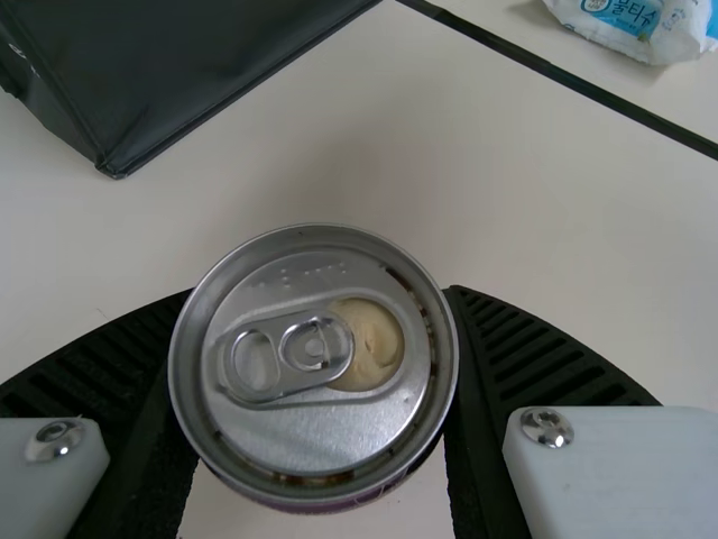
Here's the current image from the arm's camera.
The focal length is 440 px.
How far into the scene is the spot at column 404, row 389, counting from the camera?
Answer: Its depth is about 0.087 m.
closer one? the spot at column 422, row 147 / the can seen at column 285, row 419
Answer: I'd say the can seen at column 285, row 419.
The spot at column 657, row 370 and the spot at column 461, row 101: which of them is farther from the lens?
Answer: Probably the spot at column 461, row 101.
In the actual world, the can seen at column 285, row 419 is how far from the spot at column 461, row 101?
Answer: Close to 0.282 m.
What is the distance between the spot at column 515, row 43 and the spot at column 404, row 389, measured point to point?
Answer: Estimated: 0.344 m.
